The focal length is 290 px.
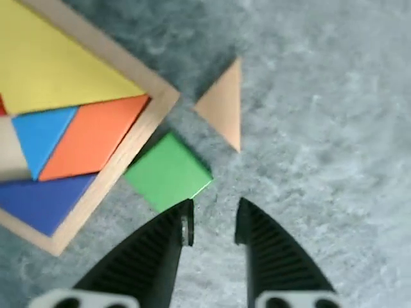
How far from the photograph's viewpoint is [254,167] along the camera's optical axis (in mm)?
166

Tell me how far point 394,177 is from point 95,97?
0.172 meters

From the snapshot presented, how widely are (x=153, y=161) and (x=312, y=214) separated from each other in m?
0.100

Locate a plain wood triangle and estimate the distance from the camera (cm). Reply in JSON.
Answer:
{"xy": [224, 103], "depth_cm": 14.7}

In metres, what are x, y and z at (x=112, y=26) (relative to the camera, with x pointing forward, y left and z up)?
(0.144, 0.050, 0.063)

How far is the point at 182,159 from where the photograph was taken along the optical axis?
15.4cm

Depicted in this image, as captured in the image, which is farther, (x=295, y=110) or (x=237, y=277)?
(x=237, y=277)

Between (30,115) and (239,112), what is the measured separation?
104 millimetres

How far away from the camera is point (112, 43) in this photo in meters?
0.138

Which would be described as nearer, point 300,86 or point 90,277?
point 90,277

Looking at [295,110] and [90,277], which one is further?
[295,110]

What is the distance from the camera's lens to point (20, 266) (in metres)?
0.178

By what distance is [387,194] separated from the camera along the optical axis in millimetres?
174

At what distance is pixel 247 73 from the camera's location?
152 mm

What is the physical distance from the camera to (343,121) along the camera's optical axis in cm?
16.1

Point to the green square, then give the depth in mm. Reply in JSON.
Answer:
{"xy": [168, 172], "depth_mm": 156}

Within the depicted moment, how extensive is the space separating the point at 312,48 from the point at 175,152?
9.0 centimetres

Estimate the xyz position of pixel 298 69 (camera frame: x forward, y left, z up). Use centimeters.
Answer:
(15.3, -4.5, 4.5)

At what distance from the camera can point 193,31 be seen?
14.6 centimetres
